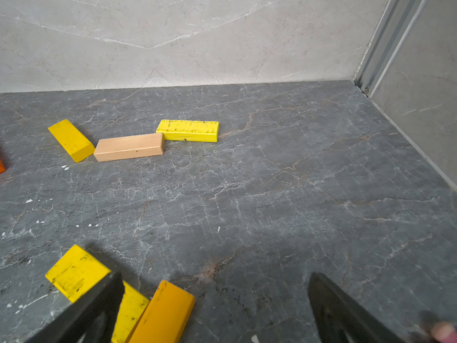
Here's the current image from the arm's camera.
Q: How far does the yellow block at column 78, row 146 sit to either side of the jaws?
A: 19.4 centimeters to the left, more or less.
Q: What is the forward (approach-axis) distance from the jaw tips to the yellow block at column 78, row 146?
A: That'd be 18.7 centimeters.
